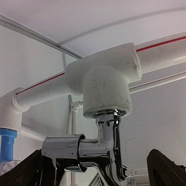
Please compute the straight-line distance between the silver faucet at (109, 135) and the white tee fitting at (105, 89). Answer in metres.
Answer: Estimated: 0.034 m.
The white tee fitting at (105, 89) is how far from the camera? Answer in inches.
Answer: Its depth is about 3.8 in.
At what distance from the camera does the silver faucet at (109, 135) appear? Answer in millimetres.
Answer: It's roughly 91 mm from the lens.
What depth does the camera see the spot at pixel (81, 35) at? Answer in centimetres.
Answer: Maybe 56.4 cm.
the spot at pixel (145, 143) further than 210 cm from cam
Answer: no
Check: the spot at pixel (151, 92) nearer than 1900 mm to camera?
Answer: yes
